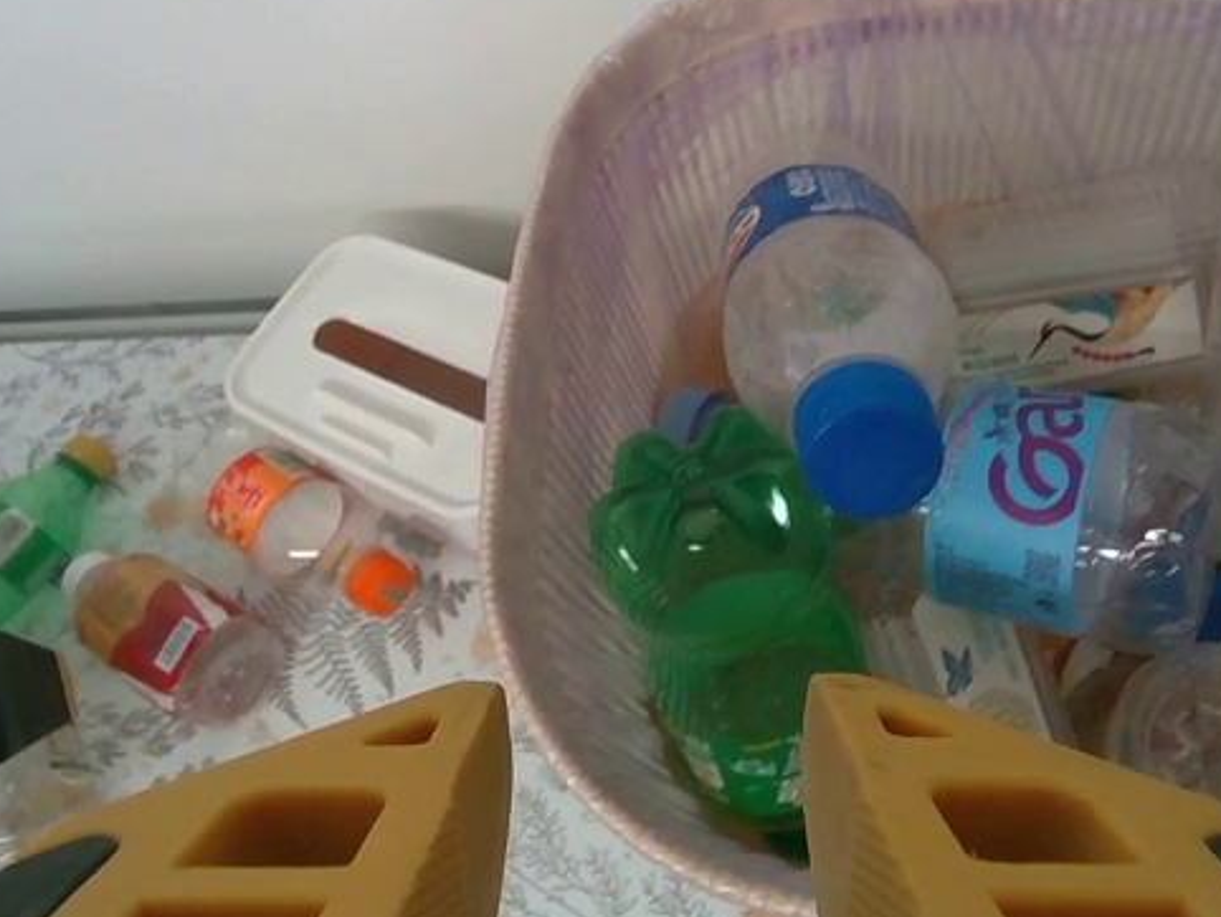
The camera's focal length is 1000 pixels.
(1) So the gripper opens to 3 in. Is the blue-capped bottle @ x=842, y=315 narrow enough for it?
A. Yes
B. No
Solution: A.
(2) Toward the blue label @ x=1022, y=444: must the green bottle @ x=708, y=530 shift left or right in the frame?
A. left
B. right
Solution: B.
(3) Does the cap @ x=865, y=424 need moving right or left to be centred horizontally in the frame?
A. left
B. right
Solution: A.
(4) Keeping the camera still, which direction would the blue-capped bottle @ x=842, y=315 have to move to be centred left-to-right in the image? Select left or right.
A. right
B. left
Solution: B.
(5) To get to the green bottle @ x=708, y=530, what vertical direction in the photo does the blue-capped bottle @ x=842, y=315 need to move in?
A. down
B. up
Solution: A.
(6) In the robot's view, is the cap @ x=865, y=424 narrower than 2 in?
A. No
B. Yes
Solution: B.
